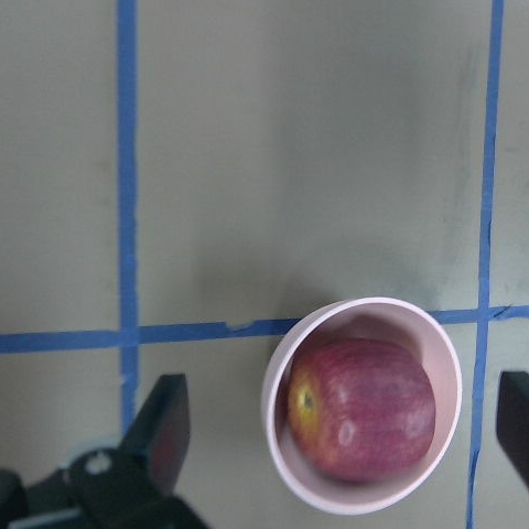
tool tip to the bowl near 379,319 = 15 cm
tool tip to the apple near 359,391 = 11 cm
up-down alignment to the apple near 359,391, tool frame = down by 5 cm
